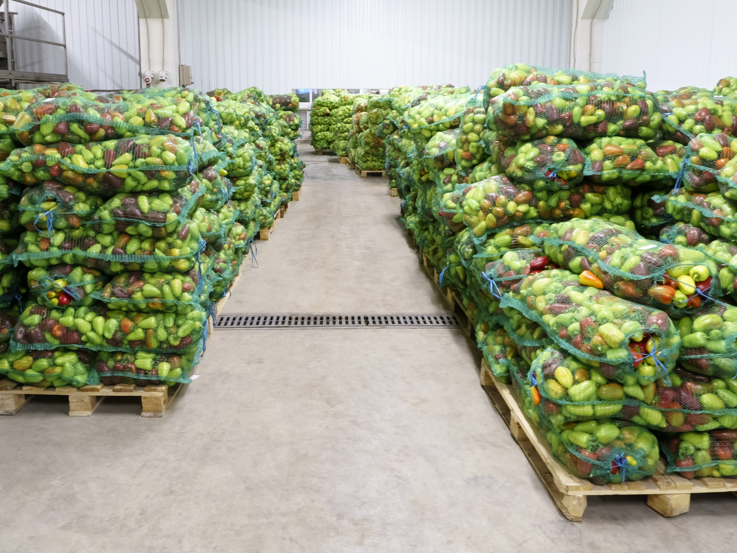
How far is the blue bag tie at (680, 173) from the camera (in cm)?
308.6
